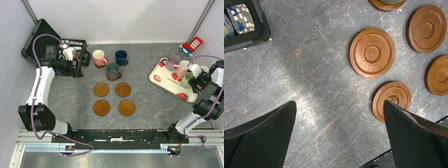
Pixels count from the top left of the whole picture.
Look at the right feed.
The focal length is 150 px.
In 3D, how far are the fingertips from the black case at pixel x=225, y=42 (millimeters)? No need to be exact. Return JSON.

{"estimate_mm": 206}

